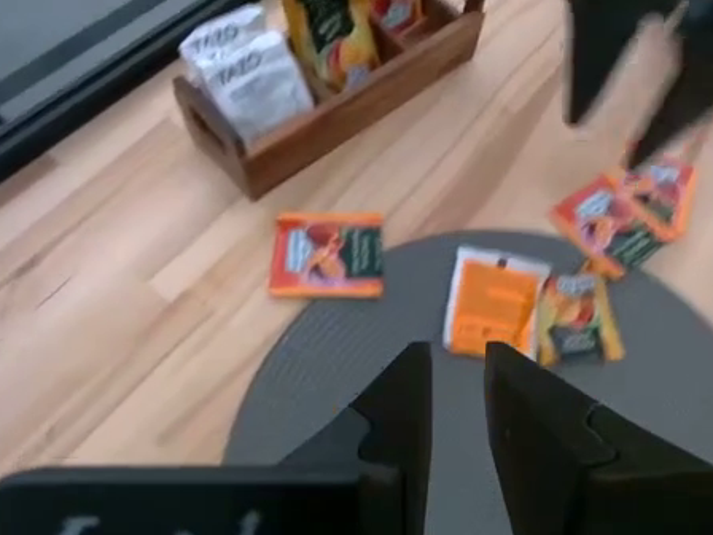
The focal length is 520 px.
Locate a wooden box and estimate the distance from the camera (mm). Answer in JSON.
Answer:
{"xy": [323, 67], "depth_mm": 380}

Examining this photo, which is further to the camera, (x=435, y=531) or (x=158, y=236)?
(x=158, y=236)

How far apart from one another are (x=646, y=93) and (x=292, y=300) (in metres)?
0.375

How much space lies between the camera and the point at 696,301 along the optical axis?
361 mm

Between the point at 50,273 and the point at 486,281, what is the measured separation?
0.293 m

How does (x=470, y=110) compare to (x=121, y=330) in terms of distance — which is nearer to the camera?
(x=121, y=330)

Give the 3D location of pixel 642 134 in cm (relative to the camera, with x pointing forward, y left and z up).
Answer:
(22.2, -13.0, 6.1)

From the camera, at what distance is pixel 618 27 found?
0.230 meters

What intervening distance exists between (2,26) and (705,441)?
199.0 cm

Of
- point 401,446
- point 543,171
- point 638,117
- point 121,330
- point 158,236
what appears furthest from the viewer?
point 638,117

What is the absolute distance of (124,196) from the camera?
0.389 metres

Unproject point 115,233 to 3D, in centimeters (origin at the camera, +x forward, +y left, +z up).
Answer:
(37.6, 16.5, 2.3)

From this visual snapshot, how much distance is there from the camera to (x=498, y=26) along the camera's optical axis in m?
0.482

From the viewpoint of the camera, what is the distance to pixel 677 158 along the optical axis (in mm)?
420

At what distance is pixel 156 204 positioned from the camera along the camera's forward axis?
1.269 ft

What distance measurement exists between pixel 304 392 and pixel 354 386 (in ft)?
0.102

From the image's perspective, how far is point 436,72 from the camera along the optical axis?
436 millimetres

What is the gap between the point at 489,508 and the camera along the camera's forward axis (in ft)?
0.979
